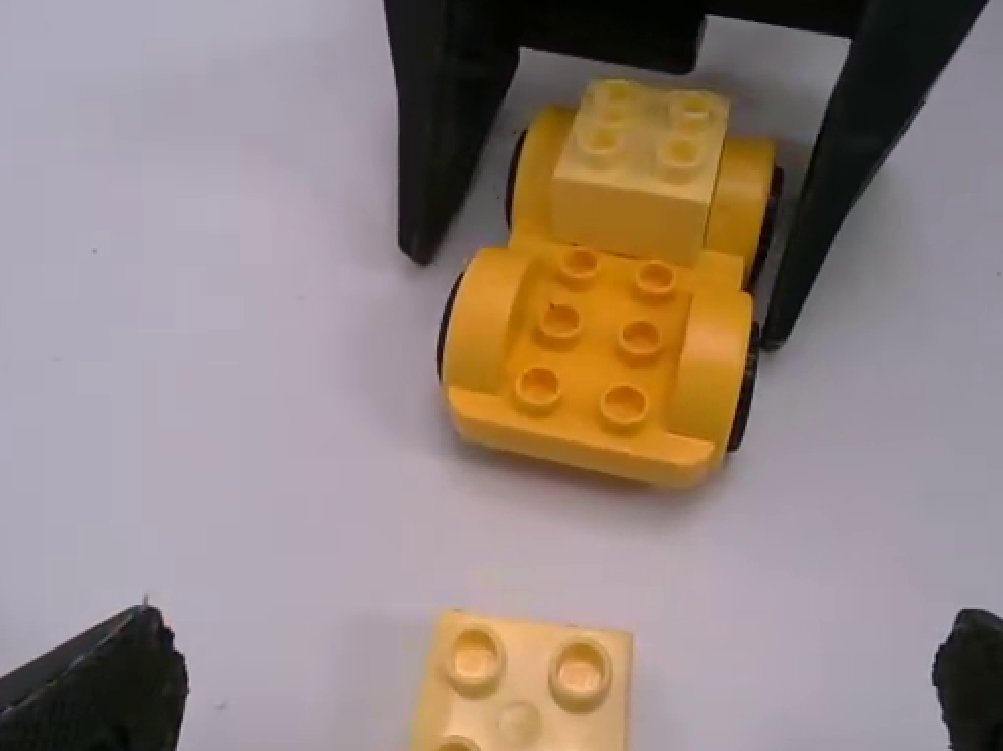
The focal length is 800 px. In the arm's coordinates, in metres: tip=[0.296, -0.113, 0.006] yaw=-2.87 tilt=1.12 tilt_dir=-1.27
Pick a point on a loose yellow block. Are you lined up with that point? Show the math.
Loose yellow block: pixel (516, 737)
Spot straight below the gripper: (566, 716)
Error right in the picture ≈ -0.007 m
Error up in the picture ≈ -0.002 m
Picture right, in the arm's axes = (cos(yaw), sin(yaw)) = (cos(-2.87), sin(-2.87)) = (-0.963, -0.268)
Picture up, in the arm's axes = (-sin(yaw), cos(yaw)) = (0.268, -0.963)
Move = error right · picture right + error up · picture up = -0.007 · (-0.963, -0.268) + (-0.002) · (0.268, -0.963) = (0.006, 0.004) m
New position = tip + move = (0.296, -0.113) + (0.006, 0.004) = (0.302, -0.109) m
Length of the move = √(0.006² + 0.004²) = 0.007 m
Lined up (within 0.02 m)? 0.007 < 0.02, so yes
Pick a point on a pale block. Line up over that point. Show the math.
Pale block: pixel (638, 179)
Spot straight below the gripper: (566, 716)
Error right in the picture ≈ 0.018 m
Error up in the picture ≈ 0.097 m
Picture right, in the arm's axes = (cos(yaw), sin(yaw)) = (cos(-2.87), sin(-2.87)) = (-0.963, -0.268)
Picture up, in the arm's axes = (-sin(yaw), cos(yaw)) = (0.268, -0.963)
Move = error right · picture right + error up · picture up = 0.018 · (-0.963, -0.268) + 0.097 · (0.268, -0.963) = (0.009, -0.098) m
New position = tip + move = (0.296, -0.113) + (0.009, -0.098) = (0.305, -0.211) m
Length of the move = √(0.009² + (-0.098)²) = 0.098 m
Already lined up (within 0.02 m)? 0.098 ≥ 0.02, so no
